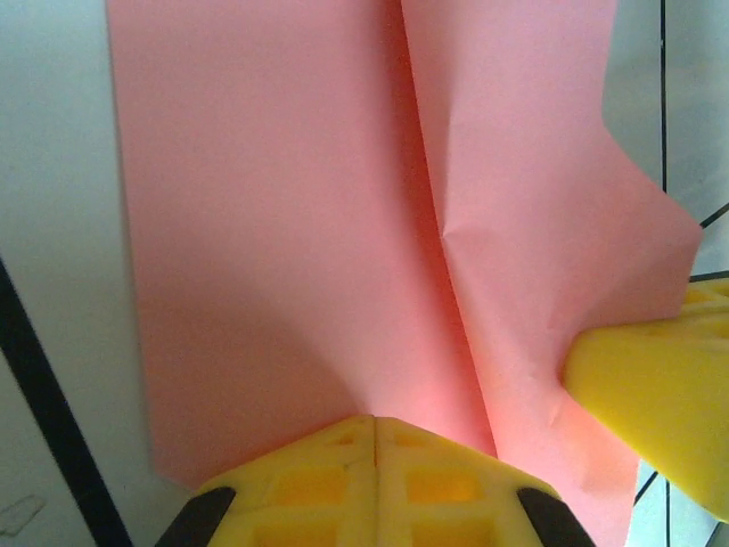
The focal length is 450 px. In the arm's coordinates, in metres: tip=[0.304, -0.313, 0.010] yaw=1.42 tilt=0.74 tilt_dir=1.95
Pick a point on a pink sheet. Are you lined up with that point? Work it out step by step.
Pink sheet: at (297, 307)
Where the gripper would land if lowered vertically: (363, 436)
Gap right in the image ≈ -0.016 m
Gap up in the image ≈ 0.030 m
Image right, in the arm's axes = (cos(yaw), sin(yaw)) = (cos(1.42), sin(1.42)) = (0.150, 0.989)
Image up, in the arm's axes = (-sin(yaw), cos(yaw)) = (-0.989, 0.150)
Move = gap right × image right + gap up × image up = -0.016 × (0.150, 0.989) + 0.030 × (-0.989, 0.150) = (-0.032, -0.011) m
Goal = tip + move = (0.304, -0.313) + (-0.032, -0.011) = (0.272, -0.324) m
Length of the move = √((-0.032)² + (-0.011)²) = 0.034 m
Lined up (within 0.02 m)? 0.034 ≥ 0.02, so no
